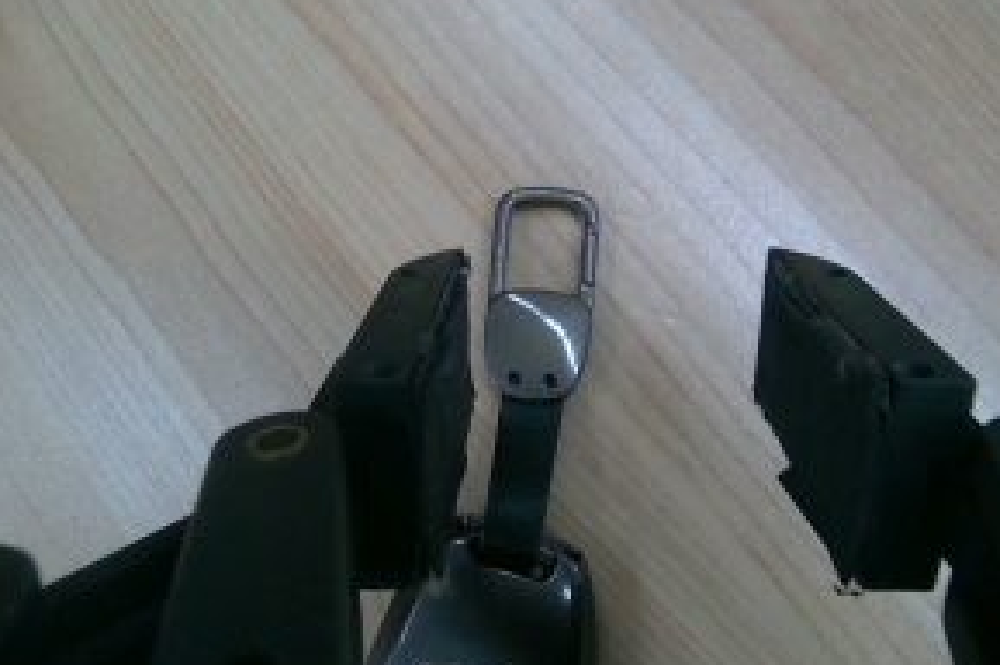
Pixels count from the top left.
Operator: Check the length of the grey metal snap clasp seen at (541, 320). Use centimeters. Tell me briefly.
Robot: Approximately 4.2 cm.
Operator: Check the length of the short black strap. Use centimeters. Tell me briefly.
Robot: Approximately 2.9 cm.
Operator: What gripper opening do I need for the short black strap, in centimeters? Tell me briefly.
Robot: That'd be about 1.0 cm.
